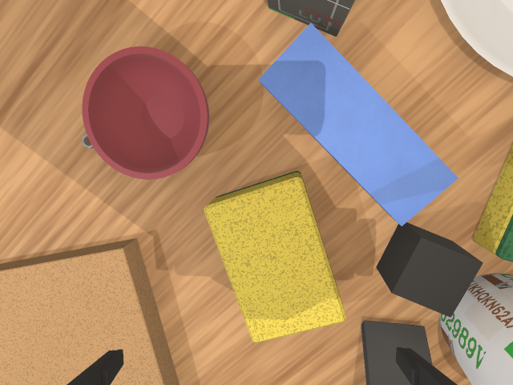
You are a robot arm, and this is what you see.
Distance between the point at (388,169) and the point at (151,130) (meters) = 0.164 m
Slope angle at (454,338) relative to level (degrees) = 87 deg
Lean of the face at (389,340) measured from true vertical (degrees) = 39 deg
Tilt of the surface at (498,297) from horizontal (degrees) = 87 deg
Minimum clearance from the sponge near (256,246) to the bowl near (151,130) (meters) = 0.028 m
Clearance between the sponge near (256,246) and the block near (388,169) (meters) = 0.023 m
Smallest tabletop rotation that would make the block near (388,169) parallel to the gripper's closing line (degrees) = 45 deg
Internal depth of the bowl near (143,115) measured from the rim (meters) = 0.032 m
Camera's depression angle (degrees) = 77 deg
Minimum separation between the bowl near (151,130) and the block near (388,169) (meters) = 0.034 m
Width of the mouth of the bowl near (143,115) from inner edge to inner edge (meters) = 0.072 m
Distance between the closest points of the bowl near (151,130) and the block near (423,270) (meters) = 0.144 m
